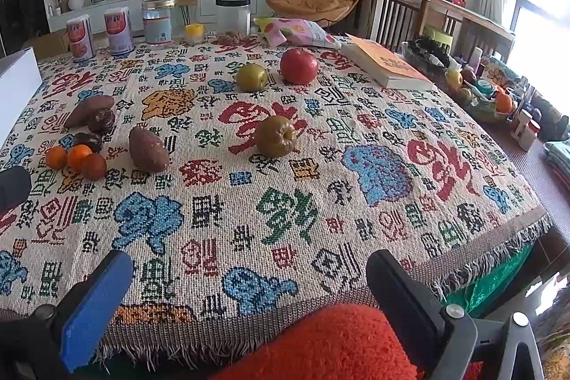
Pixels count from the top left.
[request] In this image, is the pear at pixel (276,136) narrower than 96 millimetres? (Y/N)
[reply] Y
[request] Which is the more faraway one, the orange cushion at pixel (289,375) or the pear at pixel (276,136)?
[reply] The pear
